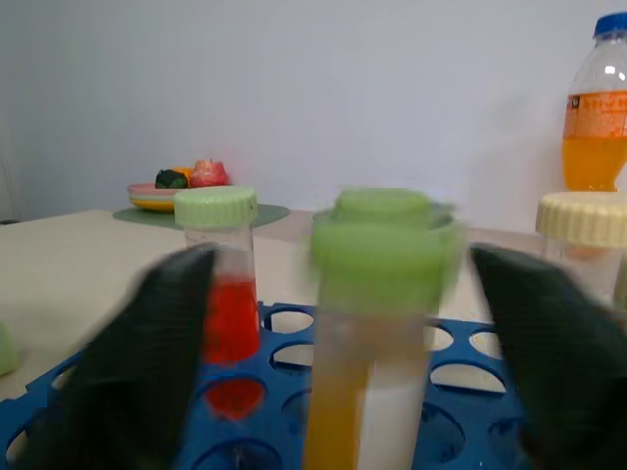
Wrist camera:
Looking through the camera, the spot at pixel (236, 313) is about 0.160 m away.
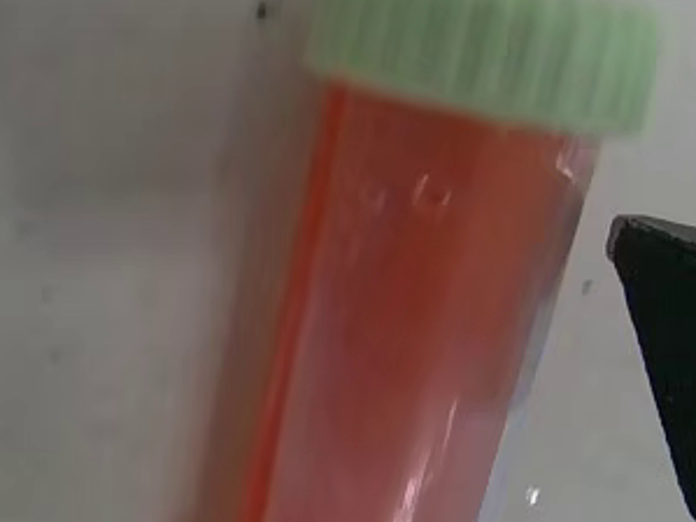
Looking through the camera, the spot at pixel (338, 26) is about 0.098 m away.
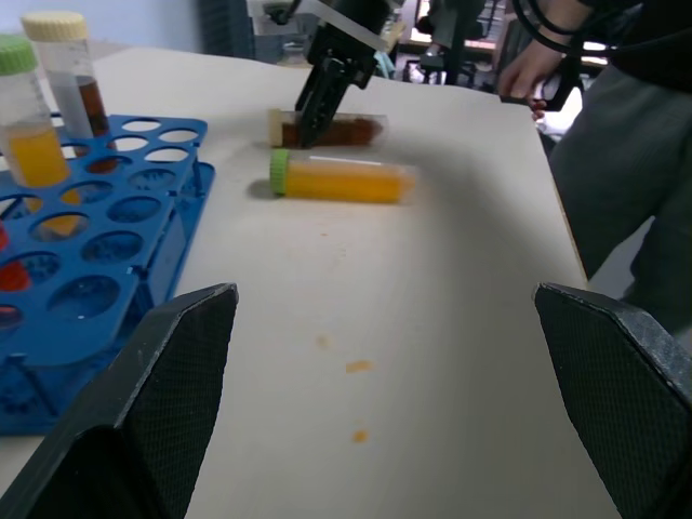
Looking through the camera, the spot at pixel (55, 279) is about 0.185 m away.
